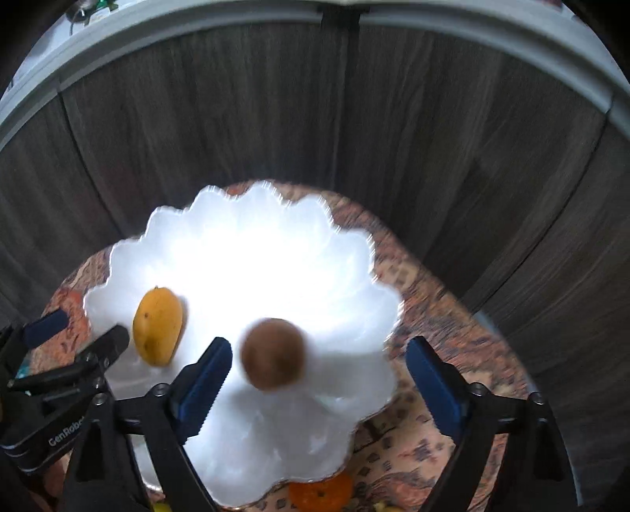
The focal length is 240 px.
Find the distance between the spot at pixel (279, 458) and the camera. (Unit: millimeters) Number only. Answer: 131
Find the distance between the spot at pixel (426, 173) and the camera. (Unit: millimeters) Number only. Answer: 283
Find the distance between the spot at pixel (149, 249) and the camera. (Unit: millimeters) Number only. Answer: 216
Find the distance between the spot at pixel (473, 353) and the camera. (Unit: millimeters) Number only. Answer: 207
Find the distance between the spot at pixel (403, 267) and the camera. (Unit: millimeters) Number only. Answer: 271
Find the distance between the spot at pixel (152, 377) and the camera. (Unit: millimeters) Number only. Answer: 177
